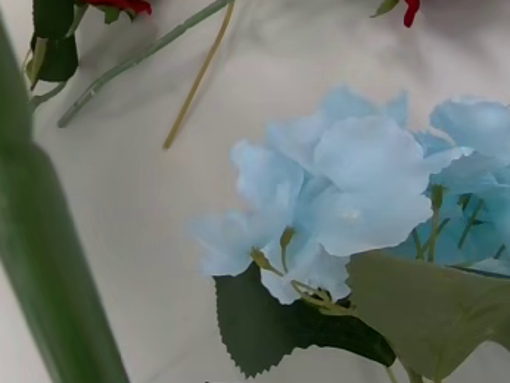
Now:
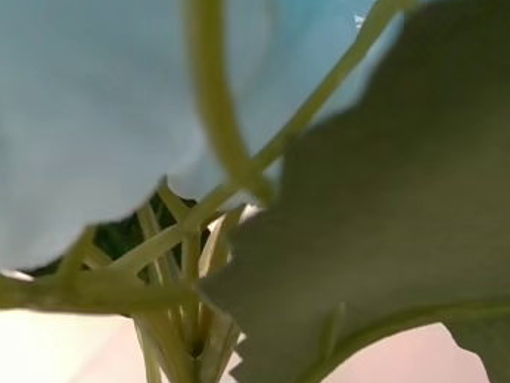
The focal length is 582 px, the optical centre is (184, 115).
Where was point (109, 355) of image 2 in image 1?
[200, 355]
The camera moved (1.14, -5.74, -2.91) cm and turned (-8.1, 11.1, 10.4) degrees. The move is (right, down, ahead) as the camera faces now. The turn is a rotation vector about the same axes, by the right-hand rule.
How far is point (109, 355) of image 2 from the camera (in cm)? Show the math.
Match in image 1: (200, 355)
Lens distortion: small
Without the rotation = (200, 355) rotated by (8.1, -11.1, -10.4) degrees = (123, 268)
Disparity in y = 268 - 355 = -87 px
Pixels from centre = 268 - 115 = 153 px
Depth = (focal length * move down - pixels from centre * move ahead) / disparity = (582 * (-5.74) - 153 * (-2.91)) / (-87) = (-3340.68 - (-445.23)) / (-87) = -2895.45 / (-87) = 33.3 cm
